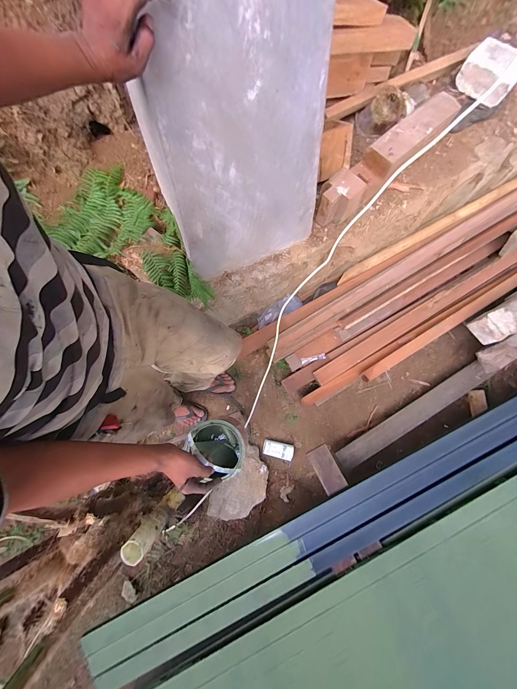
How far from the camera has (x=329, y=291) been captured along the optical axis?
48.91 inches

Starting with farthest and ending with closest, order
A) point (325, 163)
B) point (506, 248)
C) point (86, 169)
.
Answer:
point (506, 248), point (86, 169), point (325, 163)

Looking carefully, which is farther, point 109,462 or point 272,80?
point 272,80

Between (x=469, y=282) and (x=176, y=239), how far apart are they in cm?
130.2

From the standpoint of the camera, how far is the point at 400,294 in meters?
1.19

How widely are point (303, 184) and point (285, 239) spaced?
19.9 centimetres

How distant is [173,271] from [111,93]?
65.2 centimetres

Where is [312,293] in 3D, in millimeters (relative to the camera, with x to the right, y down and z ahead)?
(267, -253, 1299)

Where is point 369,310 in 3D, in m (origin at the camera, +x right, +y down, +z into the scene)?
(0.497, -0.152, 1.168)

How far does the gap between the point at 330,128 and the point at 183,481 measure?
110.7 cm

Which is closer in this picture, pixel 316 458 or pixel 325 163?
pixel 325 163

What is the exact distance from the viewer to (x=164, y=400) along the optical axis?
30.80 inches

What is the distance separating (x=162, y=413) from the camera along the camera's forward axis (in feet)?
2.50

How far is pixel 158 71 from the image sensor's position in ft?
1.41

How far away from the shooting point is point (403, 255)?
4.059ft

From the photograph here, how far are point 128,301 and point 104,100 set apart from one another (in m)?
0.91

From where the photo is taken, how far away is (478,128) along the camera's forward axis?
3.519 feet

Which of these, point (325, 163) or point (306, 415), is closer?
point (325, 163)

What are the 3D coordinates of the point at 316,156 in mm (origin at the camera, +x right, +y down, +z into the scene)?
(155, -496, 695)

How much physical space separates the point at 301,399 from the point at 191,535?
30.61 inches

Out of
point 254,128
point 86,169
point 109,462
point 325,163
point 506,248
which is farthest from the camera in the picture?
point 506,248

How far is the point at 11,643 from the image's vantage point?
1236 mm

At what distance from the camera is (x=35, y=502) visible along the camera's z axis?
1.120 feet
